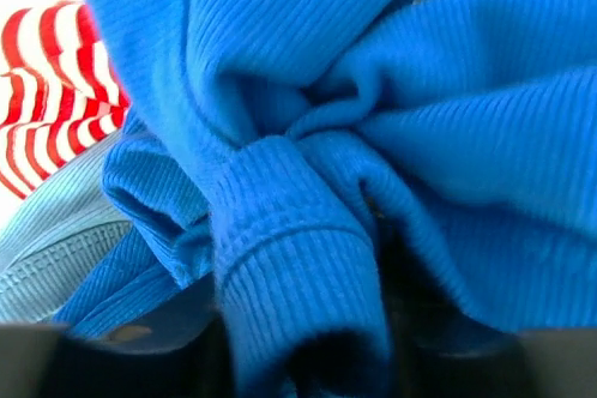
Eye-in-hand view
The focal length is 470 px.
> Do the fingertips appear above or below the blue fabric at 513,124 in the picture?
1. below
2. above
1. below
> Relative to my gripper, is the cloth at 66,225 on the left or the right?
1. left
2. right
1. left
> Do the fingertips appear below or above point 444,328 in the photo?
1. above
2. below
1. above
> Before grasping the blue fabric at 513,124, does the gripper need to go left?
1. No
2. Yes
1. No
